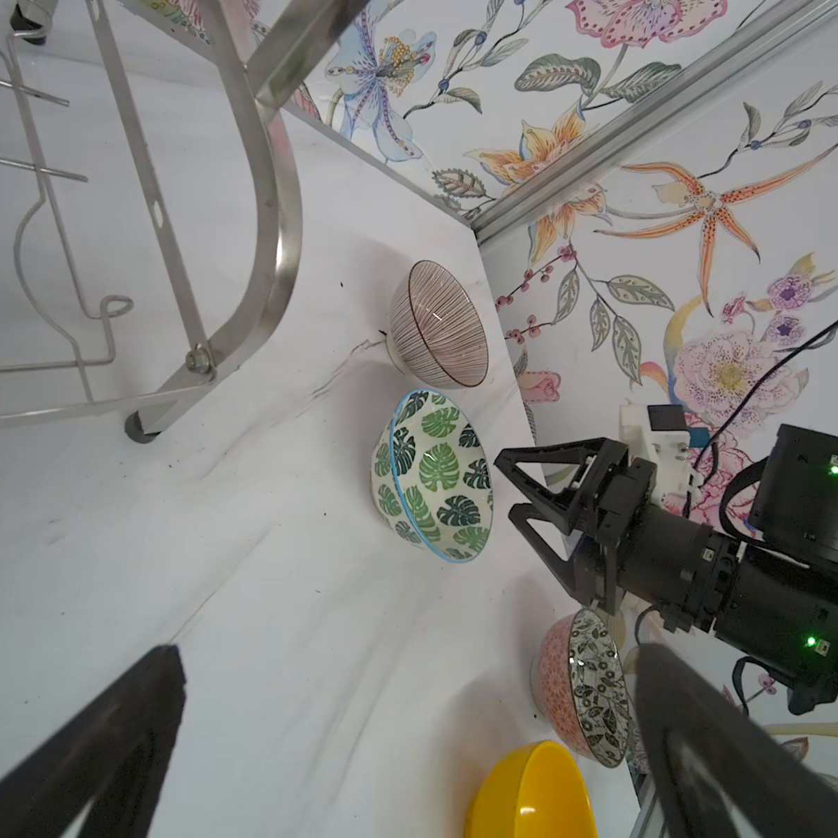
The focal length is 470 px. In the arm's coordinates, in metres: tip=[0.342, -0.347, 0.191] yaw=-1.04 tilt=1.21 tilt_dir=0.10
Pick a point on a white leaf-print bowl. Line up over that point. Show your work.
White leaf-print bowl: pixel (428, 464)
Where the gripper would land: (85, 702)
Gap right in the picture ≈ 0.205 m
Gap up in the picture ≈ 0.166 m
Picture right, in the arm's axes = (cos(yaw), sin(yaw)) = (cos(-1.04), sin(-1.04)) = (0.506, -0.862)
Picture up, in the arm's axes = (-sin(yaw), cos(yaw)) = (0.862, 0.506)
Move = gap right × picture right + gap up × picture up = 0.205 × (0.506, -0.862) + 0.166 × (0.862, 0.506) = (0.247, -0.093) m
Target = tip + move = (0.342, -0.347) + (0.247, -0.093) = (0.589, -0.440) m
Distance to move = √(0.247² + (-0.093)²) = 0.264 m
Lined up before moving (within 0.02 m)? 0.264 ≥ 0.02, so no
